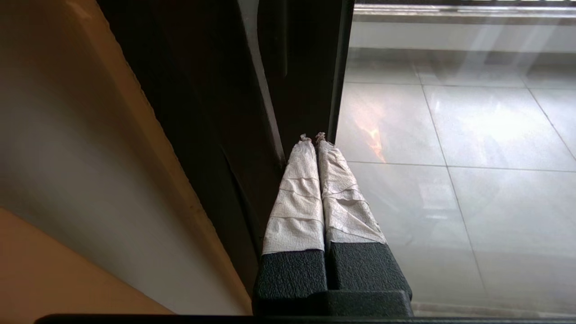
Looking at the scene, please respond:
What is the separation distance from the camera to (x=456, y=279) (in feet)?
3.56

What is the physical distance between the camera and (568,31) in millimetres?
1635

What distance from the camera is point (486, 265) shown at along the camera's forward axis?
1.11m

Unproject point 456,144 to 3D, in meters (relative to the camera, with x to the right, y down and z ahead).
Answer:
(0.839, -0.115, 1.446)

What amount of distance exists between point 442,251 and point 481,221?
0.24 m

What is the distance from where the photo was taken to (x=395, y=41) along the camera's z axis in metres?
1.78

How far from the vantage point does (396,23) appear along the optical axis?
1681mm

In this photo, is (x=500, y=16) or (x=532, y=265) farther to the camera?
(x=500, y=16)

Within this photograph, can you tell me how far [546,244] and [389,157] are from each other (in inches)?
27.42

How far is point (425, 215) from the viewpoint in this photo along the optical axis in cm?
123.0

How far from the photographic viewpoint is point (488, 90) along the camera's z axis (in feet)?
5.35

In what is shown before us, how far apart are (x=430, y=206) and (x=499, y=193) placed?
1.103 ft

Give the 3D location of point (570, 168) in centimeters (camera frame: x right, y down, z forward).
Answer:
(133.0, 0.8, 135.5)

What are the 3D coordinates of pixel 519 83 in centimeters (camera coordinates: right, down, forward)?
(134.0, -48.6, 166.4)

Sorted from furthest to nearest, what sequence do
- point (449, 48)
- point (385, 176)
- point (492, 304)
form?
point (449, 48) > point (385, 176) > point (492, 304)

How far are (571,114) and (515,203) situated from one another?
736 millimetres

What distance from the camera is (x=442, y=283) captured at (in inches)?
42.44

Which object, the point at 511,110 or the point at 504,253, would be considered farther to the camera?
the point at 511,110

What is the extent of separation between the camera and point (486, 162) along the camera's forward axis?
4.522ft

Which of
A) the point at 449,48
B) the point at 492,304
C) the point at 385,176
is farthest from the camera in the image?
the point at 449,48

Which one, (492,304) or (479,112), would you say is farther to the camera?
(479,112)

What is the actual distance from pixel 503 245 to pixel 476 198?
0.22m

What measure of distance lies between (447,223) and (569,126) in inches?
37.46
